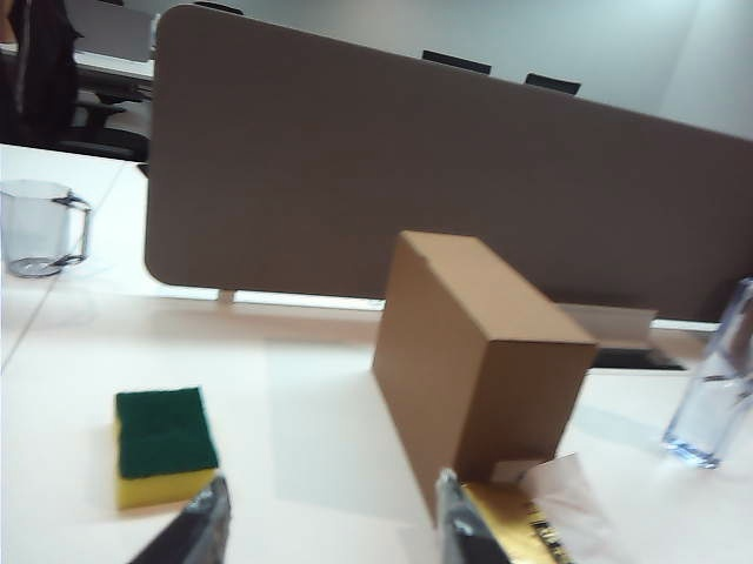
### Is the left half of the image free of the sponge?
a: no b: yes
a

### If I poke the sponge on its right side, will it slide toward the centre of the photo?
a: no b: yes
a

